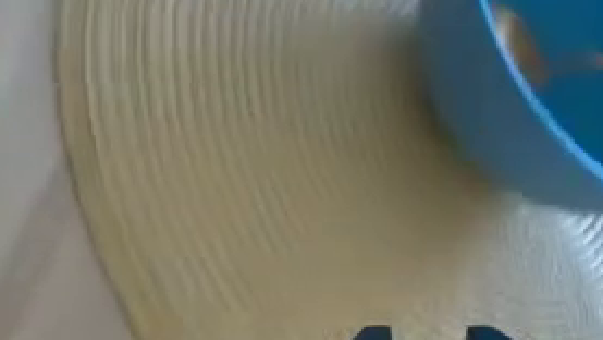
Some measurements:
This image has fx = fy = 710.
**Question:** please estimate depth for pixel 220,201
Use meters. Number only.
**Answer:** 0.229

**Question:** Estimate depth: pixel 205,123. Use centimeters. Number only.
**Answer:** 23.7

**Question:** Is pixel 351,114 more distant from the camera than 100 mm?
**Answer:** Yes.

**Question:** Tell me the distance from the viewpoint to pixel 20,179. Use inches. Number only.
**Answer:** 8.2

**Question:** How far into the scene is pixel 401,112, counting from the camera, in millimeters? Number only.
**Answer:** 274

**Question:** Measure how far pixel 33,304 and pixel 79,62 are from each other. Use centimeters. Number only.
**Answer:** 7.6

